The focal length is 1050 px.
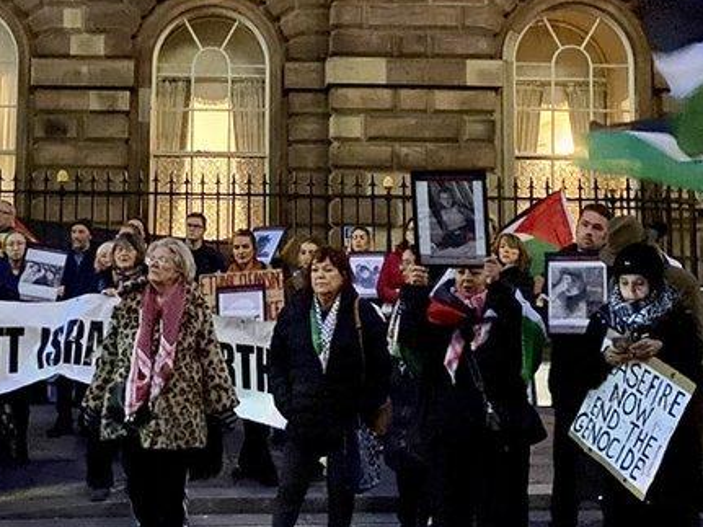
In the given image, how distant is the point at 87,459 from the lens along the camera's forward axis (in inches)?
339

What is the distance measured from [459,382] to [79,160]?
36.4 feet

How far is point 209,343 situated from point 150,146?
1002cm

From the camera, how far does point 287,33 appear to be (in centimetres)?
1616

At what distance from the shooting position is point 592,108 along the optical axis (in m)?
17.0

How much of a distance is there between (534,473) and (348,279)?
165 inches

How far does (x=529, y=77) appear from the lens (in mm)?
16798

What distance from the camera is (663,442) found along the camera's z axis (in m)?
5.28

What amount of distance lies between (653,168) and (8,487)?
19.2ft

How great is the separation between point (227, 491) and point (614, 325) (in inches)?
160

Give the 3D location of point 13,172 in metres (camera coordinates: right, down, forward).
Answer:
(-5.21, -1.41, 15.84)

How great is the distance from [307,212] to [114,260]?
322 inches

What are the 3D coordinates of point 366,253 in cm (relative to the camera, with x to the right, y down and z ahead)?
(14, -10, 1080)

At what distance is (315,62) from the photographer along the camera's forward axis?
16.1m

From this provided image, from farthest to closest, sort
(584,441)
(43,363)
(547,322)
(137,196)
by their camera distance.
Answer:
(137,196) > (43,363) > (547,322) > (584,441)

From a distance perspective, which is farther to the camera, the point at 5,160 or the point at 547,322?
the point at 5,160

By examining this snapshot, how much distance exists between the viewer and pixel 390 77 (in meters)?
15.6

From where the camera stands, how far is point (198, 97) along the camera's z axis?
54.1ft

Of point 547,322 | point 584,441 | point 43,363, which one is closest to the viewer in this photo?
point 584,441

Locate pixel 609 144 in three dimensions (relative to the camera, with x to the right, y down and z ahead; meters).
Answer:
(2.10, -0.98, 8.81)

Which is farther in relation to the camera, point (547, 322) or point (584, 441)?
point (547, 322)

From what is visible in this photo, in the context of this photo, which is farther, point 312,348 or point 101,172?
point 101,172

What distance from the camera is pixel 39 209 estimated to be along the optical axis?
609 inches
